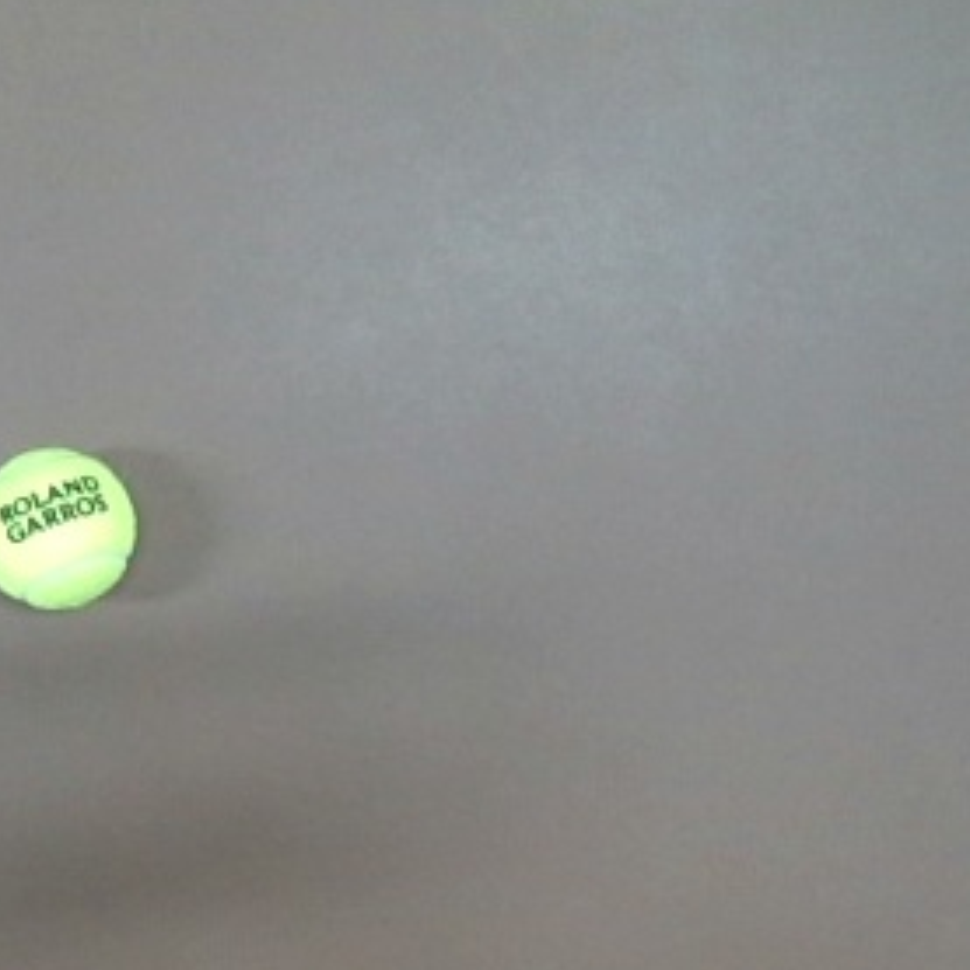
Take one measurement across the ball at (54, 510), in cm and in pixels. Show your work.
Actual size ≈ 6.5 cm
Opposite edges: (54, 449), (54, 607)
Apparent size = 607 − 449 = 158 px
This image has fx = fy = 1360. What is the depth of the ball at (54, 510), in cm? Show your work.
Distance = focal length × actual size ÷ apparent size = 1360 × 6.5 ÷ 158 = 55.9 cm
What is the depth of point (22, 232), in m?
0.589
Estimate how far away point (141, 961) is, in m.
0.647
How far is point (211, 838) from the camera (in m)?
0.637
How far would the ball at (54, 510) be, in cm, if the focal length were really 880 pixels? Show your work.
Distance = focal length × actual size ÷ apparent size = 880 × 6.5 ÷ 158 = 36.2 cm
